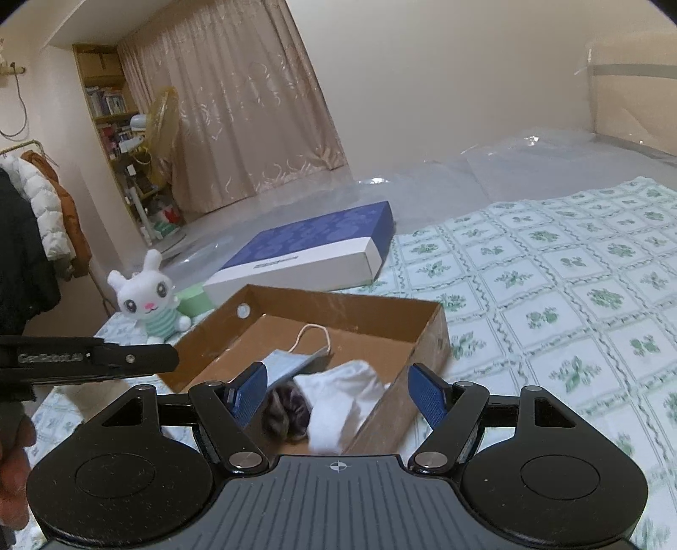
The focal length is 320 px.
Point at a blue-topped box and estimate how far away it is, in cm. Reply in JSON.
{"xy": [334, 251], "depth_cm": 51.9}
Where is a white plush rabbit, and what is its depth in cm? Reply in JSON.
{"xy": [147, 298], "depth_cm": 53.3}
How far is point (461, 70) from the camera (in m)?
0.966
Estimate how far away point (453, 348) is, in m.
0.324
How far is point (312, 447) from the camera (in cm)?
21.9
